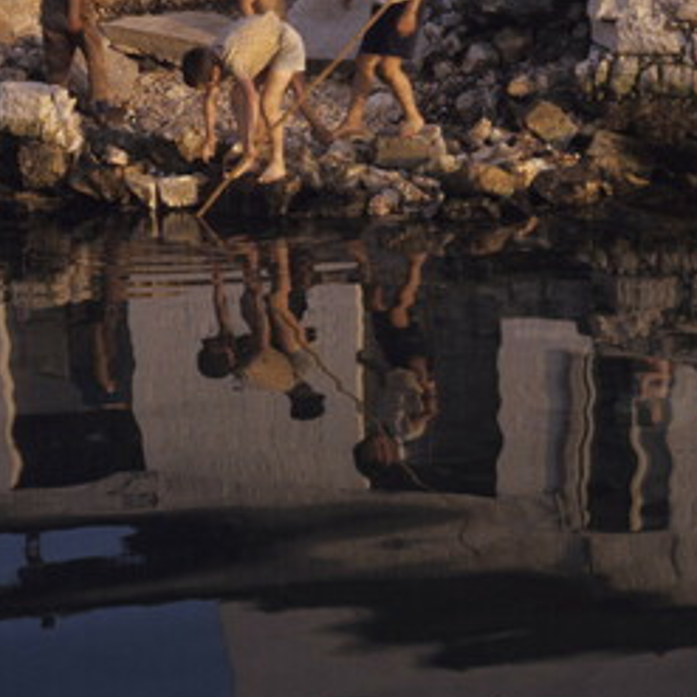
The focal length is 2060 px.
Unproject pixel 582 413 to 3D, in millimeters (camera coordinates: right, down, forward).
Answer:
(806, 223, 7068)

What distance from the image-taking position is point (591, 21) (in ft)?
34.9

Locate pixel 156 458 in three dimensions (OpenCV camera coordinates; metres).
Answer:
(-0.61, 0.35, 6.65)

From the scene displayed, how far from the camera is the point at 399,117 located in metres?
11.0

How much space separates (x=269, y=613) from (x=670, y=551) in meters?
1.17

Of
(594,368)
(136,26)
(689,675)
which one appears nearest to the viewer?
(689,675)

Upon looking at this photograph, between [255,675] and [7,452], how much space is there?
213cm

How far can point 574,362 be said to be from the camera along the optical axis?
7721 mm

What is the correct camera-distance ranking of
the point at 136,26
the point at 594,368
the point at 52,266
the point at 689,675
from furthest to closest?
the point at 136,26 > the point at 52,266 > the point at 594,368 > the point at 689,675

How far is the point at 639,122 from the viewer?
10.6m

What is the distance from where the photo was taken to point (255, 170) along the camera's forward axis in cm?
1031

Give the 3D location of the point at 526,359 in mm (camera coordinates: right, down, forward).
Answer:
(671, 42, 7764)

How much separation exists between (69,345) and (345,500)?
7.39ft

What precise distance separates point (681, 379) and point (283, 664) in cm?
287

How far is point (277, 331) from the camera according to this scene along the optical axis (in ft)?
27.0

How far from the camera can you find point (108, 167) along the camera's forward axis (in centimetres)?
1043

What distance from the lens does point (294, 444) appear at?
6.74m

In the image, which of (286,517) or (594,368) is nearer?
(286,517)

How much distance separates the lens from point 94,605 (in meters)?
5.46

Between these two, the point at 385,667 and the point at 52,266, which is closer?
the point at 385,667

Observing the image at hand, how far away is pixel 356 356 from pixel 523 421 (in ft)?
3.43

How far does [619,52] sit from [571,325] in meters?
2.70

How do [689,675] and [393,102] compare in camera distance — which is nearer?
[689,675]
